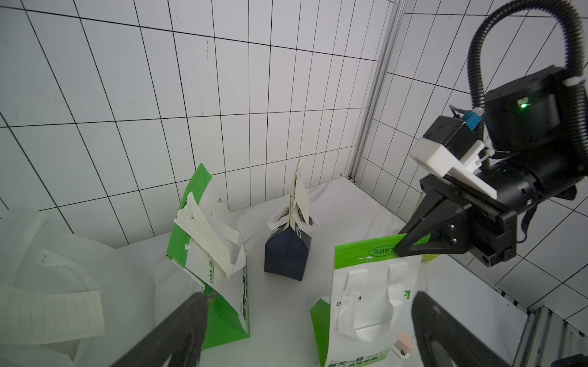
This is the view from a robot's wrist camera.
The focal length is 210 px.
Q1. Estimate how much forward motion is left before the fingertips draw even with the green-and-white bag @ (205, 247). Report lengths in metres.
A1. Roughly 0.175 metres.

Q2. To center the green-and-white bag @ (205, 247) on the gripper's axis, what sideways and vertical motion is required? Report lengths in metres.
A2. Move the gripper 0.149 metres left and 0.133 metres down.

